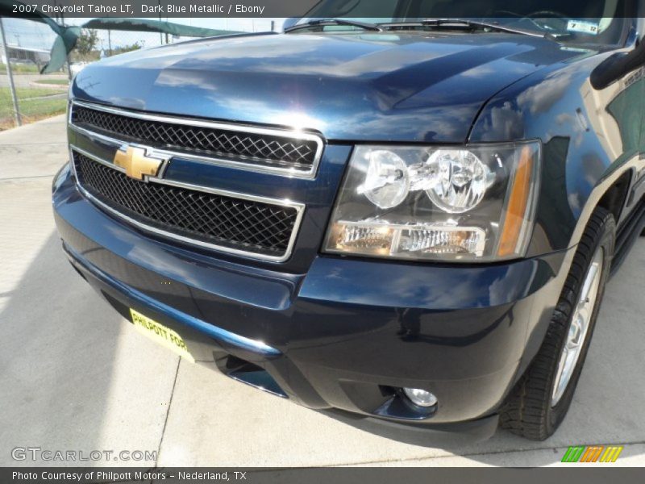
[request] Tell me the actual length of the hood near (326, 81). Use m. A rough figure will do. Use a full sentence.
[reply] The actual length of the hood near (326, 81) is close to 1.4 meters.
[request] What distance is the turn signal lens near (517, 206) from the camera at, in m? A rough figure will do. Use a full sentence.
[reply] The turn signal lens near (517, 206) appears at a camera distance of 1.8 meters.
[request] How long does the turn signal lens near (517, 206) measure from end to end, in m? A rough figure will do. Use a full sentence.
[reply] The maximum extent of the turn signal lens near (517, 206) is roughly 0.3 meters.
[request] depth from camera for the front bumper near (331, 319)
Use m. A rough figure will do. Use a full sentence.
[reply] In camera coordinates, the front bumper near (331, 319) has a depth of 1.8 meters.
